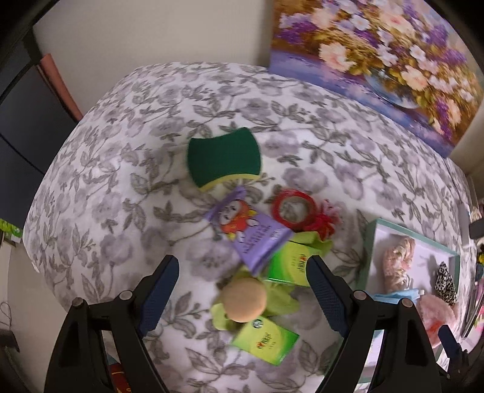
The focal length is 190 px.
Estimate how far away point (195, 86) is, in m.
0.362
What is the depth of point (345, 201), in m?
0.247
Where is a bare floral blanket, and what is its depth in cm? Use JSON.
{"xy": [118, 202], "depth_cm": 25.7}
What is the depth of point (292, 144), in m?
0.286
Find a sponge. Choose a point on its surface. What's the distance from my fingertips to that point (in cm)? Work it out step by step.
Where the fingertips would meet: pixel (240, 256), depth ≈ 13.1 cm
Sponge: pixel (215, 160), depth ≈ 23.9 cm
Ahead = object depth - fingertip depth = 23.9 - 13.1 = 10.8 cm
Right of the fingertips ≈ -3.3 cm
Down from the fingertips ≈ -9.7 cm
Straight-line distance = √(ahead² + right² + down²) = √(10.8² + (-3.3)² + (-9.7)²) = 14.9 cm
